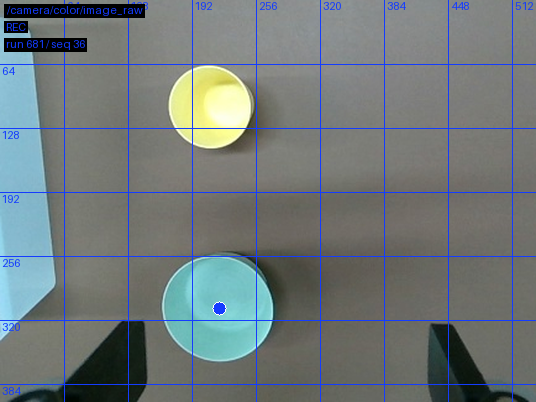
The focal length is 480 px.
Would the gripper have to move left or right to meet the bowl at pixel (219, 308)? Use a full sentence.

To reach the bowl at pixel (219, 308), the hand has to go left.

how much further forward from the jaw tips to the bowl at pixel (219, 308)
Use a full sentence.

In the pointing direction, the distance still to close between the jaws and the bowl at pixel (219, 308) is 14.1 inches.

